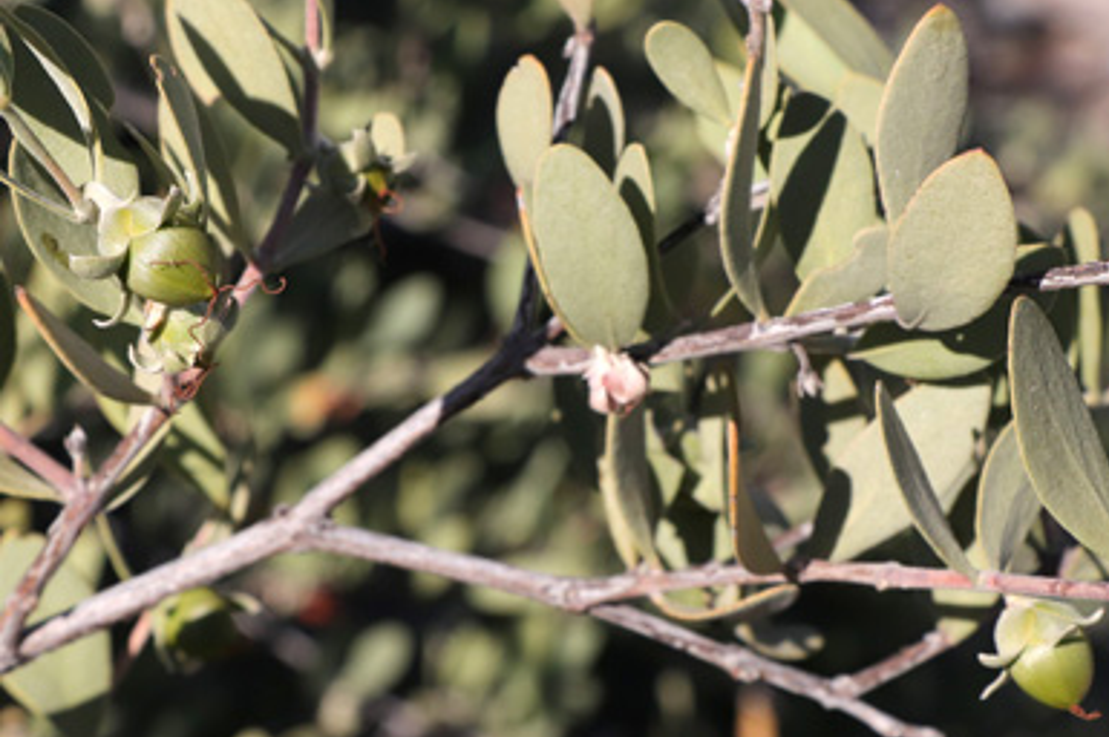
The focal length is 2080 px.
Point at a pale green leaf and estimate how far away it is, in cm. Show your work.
Position in the image: (744, 179)
Opposite edges: (744, 306), (767, 18)
Span in pixels = √((767 - 744)² + (306 - 18)²) = 289 px
True span ≈ 3.4 cm
Distance from the camera = focal length × true span / span in pixels = 2080 × 3.4 / 289 = 24.5 cm
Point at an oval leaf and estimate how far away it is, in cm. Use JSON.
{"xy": [1067, 444], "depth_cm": 23.9}
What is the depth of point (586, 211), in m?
0.247
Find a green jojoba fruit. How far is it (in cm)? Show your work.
Position in the image: (174, 266)
Opposite edges: (128, 266), (220, 266)
Span in pixels = 220 - 128 = 92 px
True span ≈ 1.0 cm
Distance from the camera = focal length × true span / span in pixels = 2080 × 1.0 / 92 = 22.6 cm
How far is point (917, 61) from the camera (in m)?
0.244
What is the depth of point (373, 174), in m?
0.277
